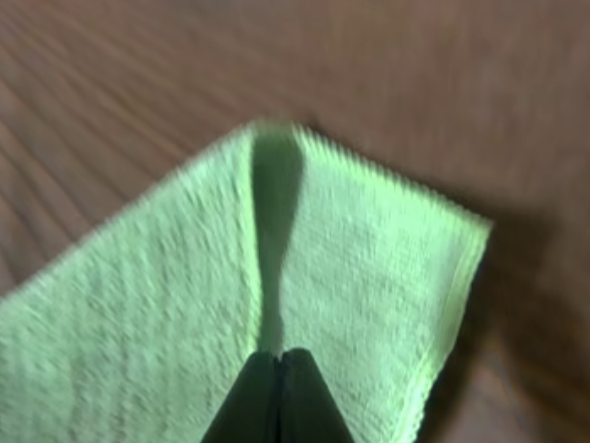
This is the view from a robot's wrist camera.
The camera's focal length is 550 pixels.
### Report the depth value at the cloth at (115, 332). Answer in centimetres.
16.7

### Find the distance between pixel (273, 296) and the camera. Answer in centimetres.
15.5

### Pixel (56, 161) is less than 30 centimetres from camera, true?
Yep.

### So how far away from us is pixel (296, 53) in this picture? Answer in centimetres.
17.6

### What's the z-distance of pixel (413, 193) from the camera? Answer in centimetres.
14.8

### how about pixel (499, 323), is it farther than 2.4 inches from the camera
Yep.

